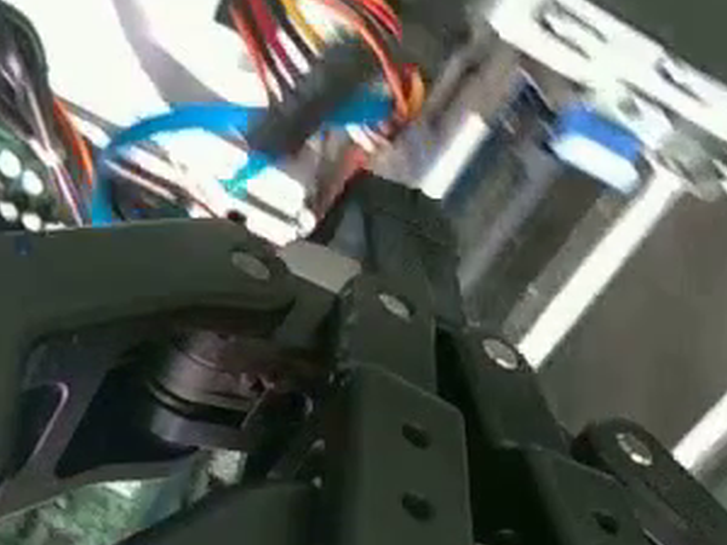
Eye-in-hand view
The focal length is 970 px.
Q: What is the Euclidean distance between point column 204, row 420 and point column 119, row 54 (meters)?
A: The Euclidean distance from point column 204, row 420 to point column 119, row 54 measures 0.259 meters.
Q: depth from camera for point column 449, row 272
Answer in meters.
A: From where the picture was taken, point column 449, row 272 is about 0.143 meters away.
Q: Is point column 119, row 54 or point column 672, row 296 the nearer one?
A: In the comparison between point column 119, row 54 and point column 672, row 296, the closer to the camera is point column 672, row 296.
